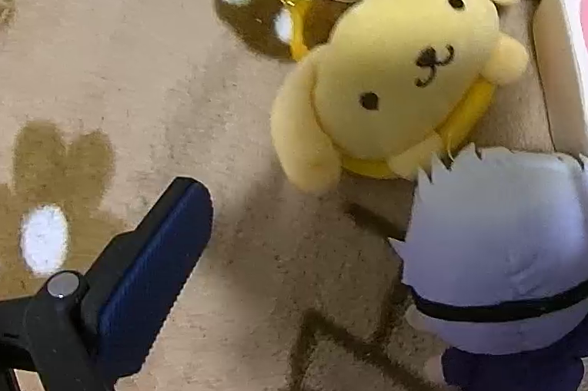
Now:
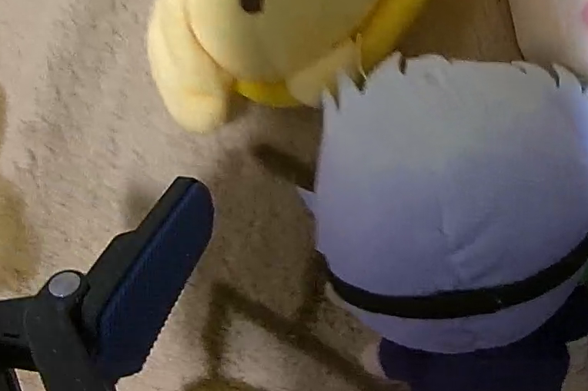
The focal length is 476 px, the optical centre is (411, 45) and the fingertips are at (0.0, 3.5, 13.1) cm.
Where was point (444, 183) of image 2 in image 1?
[508, 229]
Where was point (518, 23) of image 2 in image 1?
[553, 122]
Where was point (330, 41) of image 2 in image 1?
[422, 132]
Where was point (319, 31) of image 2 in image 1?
[416, 124]
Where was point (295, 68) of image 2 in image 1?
[395, 151]
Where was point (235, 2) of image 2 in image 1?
[357, 101]
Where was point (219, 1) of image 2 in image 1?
[344, 99]
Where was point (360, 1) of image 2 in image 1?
[444, 104]
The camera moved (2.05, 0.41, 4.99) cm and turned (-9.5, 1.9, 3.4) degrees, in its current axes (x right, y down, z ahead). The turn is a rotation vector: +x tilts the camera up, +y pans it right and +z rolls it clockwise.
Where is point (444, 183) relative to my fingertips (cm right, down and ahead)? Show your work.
Match in image 1: (508, 229)
Lens distortion: too large to triangulate
Depth ≈ 8.6 cm
Right of the camera = (x - centre x) · depth / focal length = (444 - 411) · 8.6 / 476 = 0.6 cm
Down from the camera = (y - centre y) · depth / focal length = (183 - 45) · 8.6 / 476 = 2.5 cm
Offset = (right, down, depth) - fingertips = (0.6, 2.5, 8.6) - (0.0, 3.5, 13.1) = (0.6, -1.0, -4.5) cm
Would the fingertips close on that exact spot? no
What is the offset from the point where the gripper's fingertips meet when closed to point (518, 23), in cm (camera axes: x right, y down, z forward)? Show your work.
Match in image 1: (553, 122)
Lens distortion: too large to triangulate
Depth ≈ 14.4 cm
Right of the camera = (x - centre x) · depth / focal length = (518 - 411) · 14.4 / 476 = 3.2 cm
Down from the camera = (y - centre y) · depth / focal length = (23 - 45) · 14.4 / 476 = -0.7 cm
Offset = (right, down, depth) - fingertips = (3.2, -0.7, 14.4) - (0.0, 3.5, 13.1) = (3.2, -4.2, 1.3) cm
Would the fingertips close on that exact spot? no
